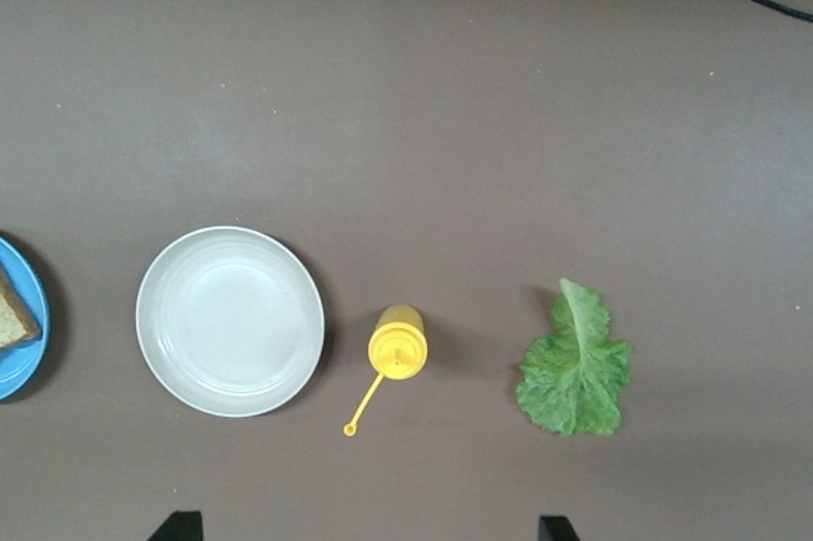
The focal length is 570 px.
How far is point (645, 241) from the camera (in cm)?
57.8
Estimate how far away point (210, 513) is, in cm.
64.5
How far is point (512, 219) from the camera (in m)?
0.582
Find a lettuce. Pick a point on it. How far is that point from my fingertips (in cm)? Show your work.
Where the fingertips would meet: at (375, 528), depth ≈ 16.4 cm
Lettuce: at (572, 367), depth ≈ 57.7 cm
Ahead = object depth − fingertip depth = 57.7 − 16.4 = 41.3 cm
Right of the fingertips ≈ 17.2 cm
Down from the fingertips ≈ -1.2 cm
Straight-line distance = √(ahead² + right² + down²) = √(41.3² + 17.2² + (-1.2)²) = 44.8 cm
